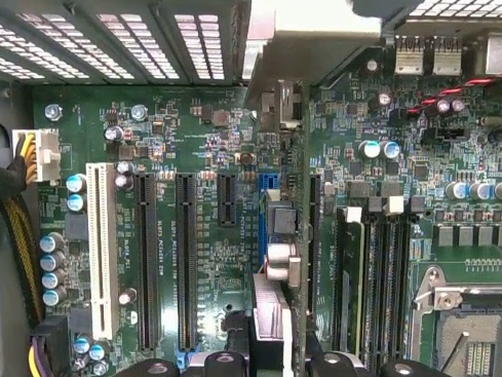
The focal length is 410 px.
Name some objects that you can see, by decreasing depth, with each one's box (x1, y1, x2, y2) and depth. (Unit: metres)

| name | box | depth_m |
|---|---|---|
| black expansion slot | [389, 216, 412, 359] | 0.211 |
| black expansion slot | [134, 173, 160, 350] | 0.205 |
| blue silver capacitor | [89, 340, 110, 361] | 0.203 |
| blue silver capacitor | [73, 334, 93, 354] | 0.202 |
| blue silver capacitor | [42, 287, 67, 307] | 0.199 |
| blue silver capacitor | [446, 182, 469, 200] | 0.199 |
| blue silver capacitor | [380, 141, 400, 159] | 0.199 |
| blue silver capacitor | [41, 268, 65, 290] | 0.198 |
| blue silver capacitor | [40, 251, 65, 272] | 0.197 |
| black expansion slot | [307, 175, 321, 312] | 0.197 |
| blue silver capacitor | [39, 232, 65, 253] | 0.196 |
| black expansion slot | [217, 173, 237, 227] | 0.195 |
| black expansion slot | [175, 174, 197, 350] | 0.195 |
| blue silver capacitor | [67, 194, 85, 213] | 0.194 |
| blue silver capacitor | [66, 174, 86, 193] | 0.193 |
| white PCI slot | [86, 163, 119, 340] | 0.188 |
| white power connector | [12, 129, 62, 182] | 0.180 |

